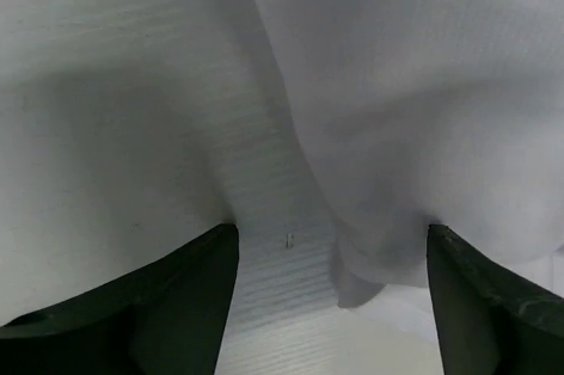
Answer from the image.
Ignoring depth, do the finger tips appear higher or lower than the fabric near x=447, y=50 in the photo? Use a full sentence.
The finger tips are lower in the photo.
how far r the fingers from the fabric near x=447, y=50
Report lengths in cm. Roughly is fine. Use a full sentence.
The gap between the jaw tips and the fabric is about 7 cm.
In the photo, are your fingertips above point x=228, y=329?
Yes.
